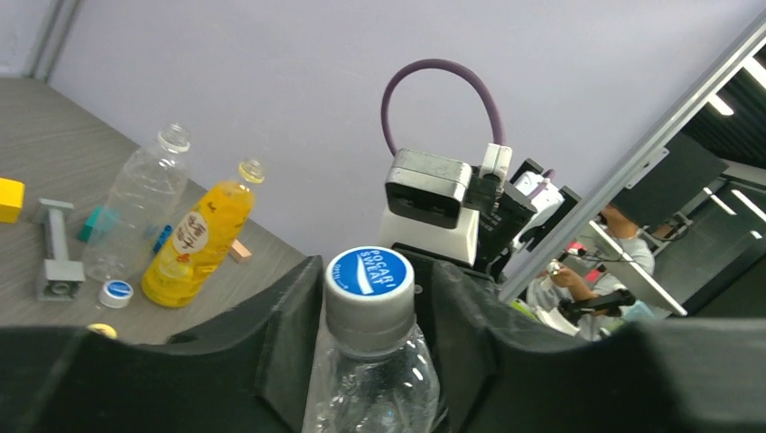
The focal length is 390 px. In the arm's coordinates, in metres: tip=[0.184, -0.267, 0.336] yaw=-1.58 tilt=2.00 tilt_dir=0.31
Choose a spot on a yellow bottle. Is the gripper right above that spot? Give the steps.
Yellow bottle: pixel (190, 257)
Spot straight below the gripper: below the image
Offset right in the image ≈ -0.111 m
Offset up in the image ≈ 0.281 m
Image right, in the arm's axes = (cos(yaw), sin(yaw)) = (cos(-1.58), sin(-1.58)) = (-0.009, -1.000)
Image up, in the arm's axes = (-sin(yaw), cos(yaw)) = (1.000, -0.009)
Move = offset right × image right + offset up × image up = -0.111 × (-0.009, -1.000) + 0.281 × (1.000, -0.009) = (0.282, 0.108) m
Target = tip + move = (0.184, -0.267) + (0.282, 0.108) = (0.466, -0.159) m
Length of the move = √(0.282² + 0.108²) = 0.302 m
Lined up (within 0.02 m)? 0.302 ≥ 0.02, so no
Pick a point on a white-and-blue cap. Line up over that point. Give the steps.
White-and-blue cap: pixel (368, 274)
Spot straight below the gripper: below the image
Offset right in the image ≈ -0.005 m
Offset up in the image ≈ -0.021 m (measured parallel to the ground, though from here the point appears above the landing spot)
Image right, in the arm's axes = (cos(yaw), sin(yaw)) = (cos(-1.58), sin(-1.58)) = (-0.009, -1.000)
Image up, in the arm's axes = (-sin(yaw), cos(yaw)) = (1.000, -0.009)
Move = offset right × image right + offset up × image up = -0.005 × (-0.009, -1.000) + (-0.021) × (1.000, -0.009) = (-0.021, 0.005) m
Target = tip + move = (0.184, -0.267) + (-0.021, 0.005) = (0.163, -0.262) m
Length of the move = √((-0.021)² + 0.005²) = 0.022 m
Lined up before moving (within 0.02 m)? 0.022 ≥ 0.02, so no
